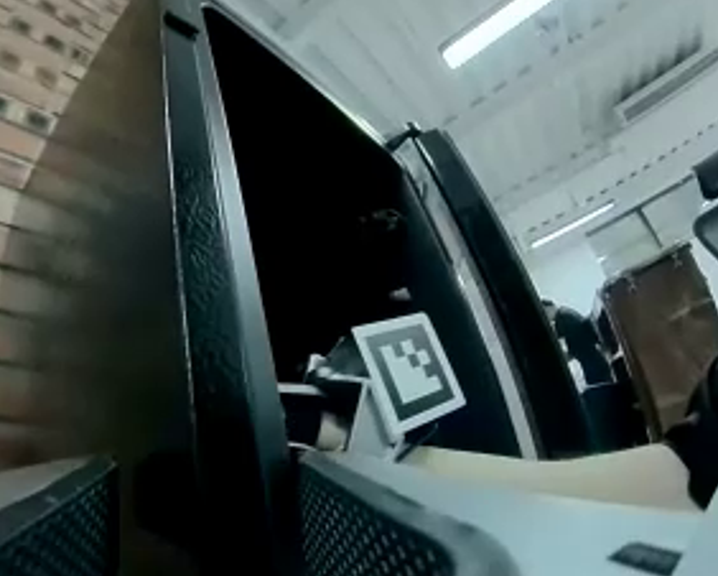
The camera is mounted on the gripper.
point (311, 561) depth from viewpoint (m) = 0.10
point (301, 42) depth from viewpoint (m) = 1.84
point (482, 388) depth from viewpoint (m) = 0.38
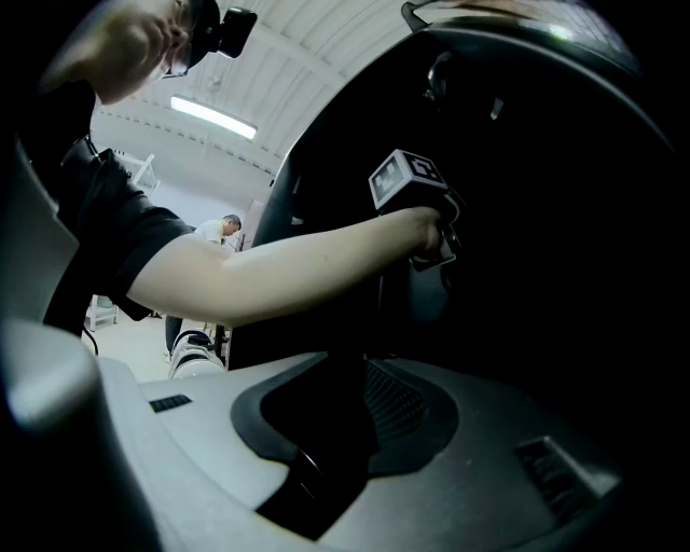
point (266, 240) depth from viewpoint (m) = 0.24
point (247, 184) depth from viewpoint (m) = 2.22
point (248, 180) depth from viewpoint (m) = 2.20
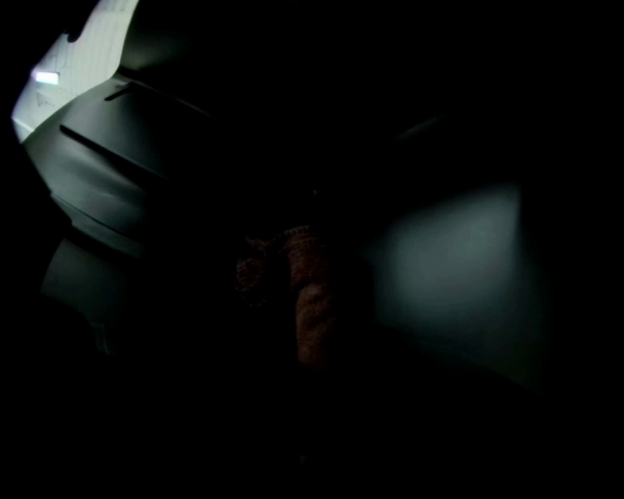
point (413, 336) depth from viewpoint (m) = 0.07
point (409, 322) depth from viewpoint (m) = 0.07
point (398, 310) depth from viewpoint (m) = 0.08
